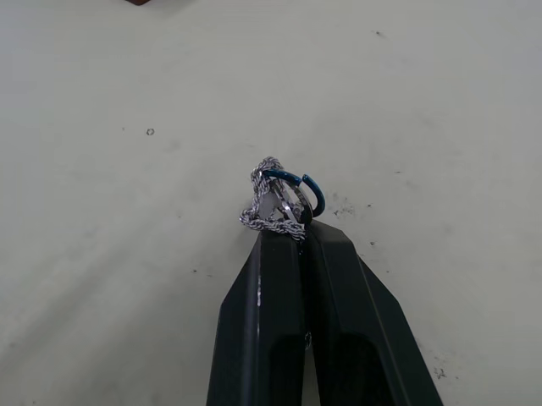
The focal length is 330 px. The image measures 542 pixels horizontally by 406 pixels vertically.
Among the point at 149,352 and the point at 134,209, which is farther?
the point at 134,209

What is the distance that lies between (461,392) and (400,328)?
0.032 meters

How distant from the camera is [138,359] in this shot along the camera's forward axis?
83mm

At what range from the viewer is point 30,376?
0.081 meters

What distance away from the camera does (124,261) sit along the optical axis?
9.7 centimetres

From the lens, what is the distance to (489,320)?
3.50 inches

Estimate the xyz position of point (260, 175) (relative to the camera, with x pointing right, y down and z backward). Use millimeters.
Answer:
(-3, -9, -103)

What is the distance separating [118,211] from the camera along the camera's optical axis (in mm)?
106

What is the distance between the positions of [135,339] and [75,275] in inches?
1.08

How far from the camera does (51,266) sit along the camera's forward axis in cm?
9.6

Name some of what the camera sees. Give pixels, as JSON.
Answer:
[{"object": "twisted silver chain", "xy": [268, 204]}]

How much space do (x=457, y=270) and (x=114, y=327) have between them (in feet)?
0.322

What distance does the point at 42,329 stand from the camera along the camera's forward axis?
87 millimetres

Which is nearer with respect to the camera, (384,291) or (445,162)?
(384,291)

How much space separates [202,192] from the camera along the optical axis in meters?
0.109

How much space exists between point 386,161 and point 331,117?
2.8 centimetres

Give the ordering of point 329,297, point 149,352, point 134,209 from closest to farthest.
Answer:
point 329,297 → point 149,352 → point 134,209

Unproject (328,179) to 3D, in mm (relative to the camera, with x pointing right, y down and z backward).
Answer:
(20, -8, -112)
